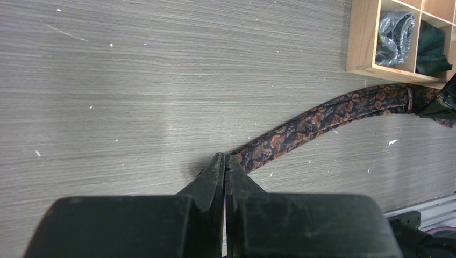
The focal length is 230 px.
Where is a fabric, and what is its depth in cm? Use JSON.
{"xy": [433, 64], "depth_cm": 41.9}
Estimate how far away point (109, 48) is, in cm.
25.6
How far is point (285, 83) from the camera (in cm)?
35.7
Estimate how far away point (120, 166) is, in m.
0.272
